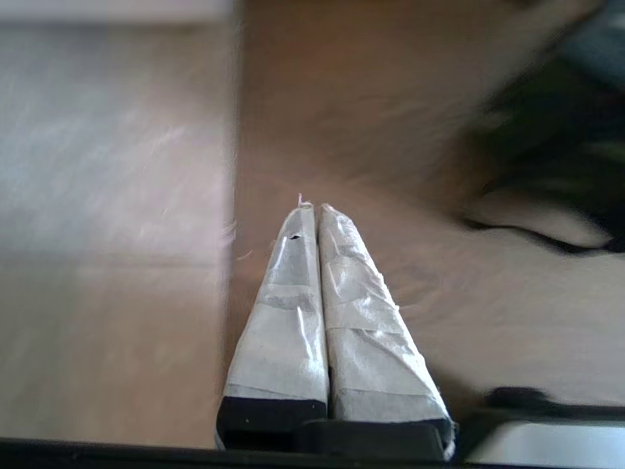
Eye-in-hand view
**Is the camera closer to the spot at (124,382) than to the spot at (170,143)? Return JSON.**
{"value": true}

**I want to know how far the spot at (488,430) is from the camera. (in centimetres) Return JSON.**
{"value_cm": 40.4}

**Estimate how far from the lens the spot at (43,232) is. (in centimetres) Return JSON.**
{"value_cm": 63.8}

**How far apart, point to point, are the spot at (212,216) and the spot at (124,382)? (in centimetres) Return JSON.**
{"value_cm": 28.7}

